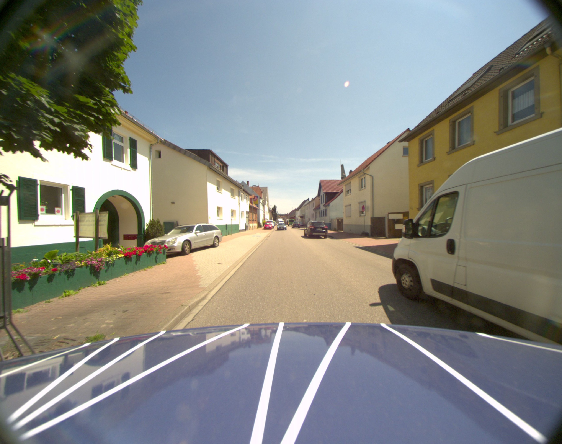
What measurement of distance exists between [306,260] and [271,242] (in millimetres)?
7813

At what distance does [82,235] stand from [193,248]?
4008mm

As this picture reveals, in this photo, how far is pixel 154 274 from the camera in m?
6.08

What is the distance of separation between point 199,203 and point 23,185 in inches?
408

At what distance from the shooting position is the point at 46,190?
30.9ft

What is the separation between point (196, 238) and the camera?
992 centimetres

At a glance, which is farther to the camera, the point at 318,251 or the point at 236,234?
the point at 236,234

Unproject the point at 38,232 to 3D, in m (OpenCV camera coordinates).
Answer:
(-9.22, 0.29, 7.48)

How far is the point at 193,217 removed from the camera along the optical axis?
17.3 metres

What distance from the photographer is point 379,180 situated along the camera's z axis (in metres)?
18.6

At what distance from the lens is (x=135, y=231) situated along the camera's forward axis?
1301 cm

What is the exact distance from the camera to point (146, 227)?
43.0 ft

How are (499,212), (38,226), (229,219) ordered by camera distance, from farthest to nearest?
(229,219)
(38,226)
(499,212)

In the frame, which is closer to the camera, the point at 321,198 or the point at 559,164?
the point at 559,164

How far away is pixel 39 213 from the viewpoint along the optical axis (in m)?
7.64

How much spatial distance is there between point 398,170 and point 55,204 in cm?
2404

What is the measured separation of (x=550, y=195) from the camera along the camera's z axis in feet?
5.95

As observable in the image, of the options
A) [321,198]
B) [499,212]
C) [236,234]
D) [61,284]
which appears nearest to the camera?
[499,212]

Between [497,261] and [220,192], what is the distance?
2030 centimetres

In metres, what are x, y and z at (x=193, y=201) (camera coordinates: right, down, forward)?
(-7.76, -1.99, 17.26)

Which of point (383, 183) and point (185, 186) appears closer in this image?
point (185, 186)

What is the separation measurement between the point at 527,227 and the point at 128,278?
7.75 metres

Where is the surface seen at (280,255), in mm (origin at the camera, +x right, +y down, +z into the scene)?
(-62, 1549, 9799)
